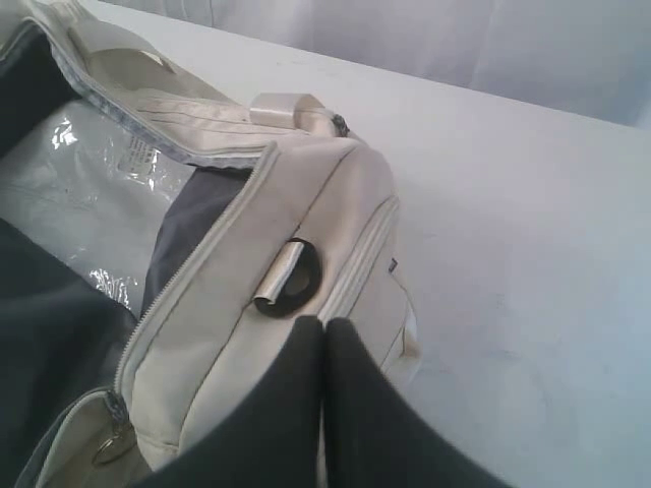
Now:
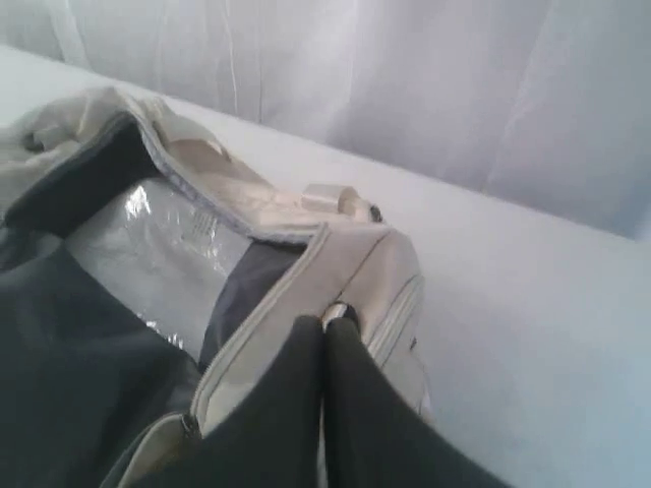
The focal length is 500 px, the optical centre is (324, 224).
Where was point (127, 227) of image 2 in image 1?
[54, 159]
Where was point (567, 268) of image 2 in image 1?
[559, 169]
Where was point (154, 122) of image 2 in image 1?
[69, 30]
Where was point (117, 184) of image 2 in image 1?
[39, 109]
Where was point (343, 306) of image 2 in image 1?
[300, 243]
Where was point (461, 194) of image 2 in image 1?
[442, 93]
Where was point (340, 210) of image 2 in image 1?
[296, 124]
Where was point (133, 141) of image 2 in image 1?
[45, 55]
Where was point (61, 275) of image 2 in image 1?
out of view
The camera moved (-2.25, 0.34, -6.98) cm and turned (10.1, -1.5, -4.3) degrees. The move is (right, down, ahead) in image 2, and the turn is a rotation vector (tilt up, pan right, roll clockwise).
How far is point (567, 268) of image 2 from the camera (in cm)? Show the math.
Match in image 1: (559, 169)
Lens distortion: small
Without the rotation = (559, 169) rotated by (-10.1, 1.5, 4.3) degrees = (575, 276)
Shift in x = 575 - 567 = 8 px, too small to triangulate
Estimated depth ≈ 66.5 cm
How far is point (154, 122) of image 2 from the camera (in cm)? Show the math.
Match in image 1: (69, 30)
Lens distortion: small
Without the rotation = (69, 30) rotated by (-10.1, 1.5, 4.3) degrees = (109, 111)
Shift in x = 109 - 154 = -45 px
Pixels from centre = 109 - 324 = -215 px
Depth = (focal length × move right - pixels from centre × move ahead) / shift = (500 × (-2.25) - (-215) × (-6.98)) / (-45) = (-1125 - 1500.7) / (-45) = -2625.7 / (-45) = 58.3 cm
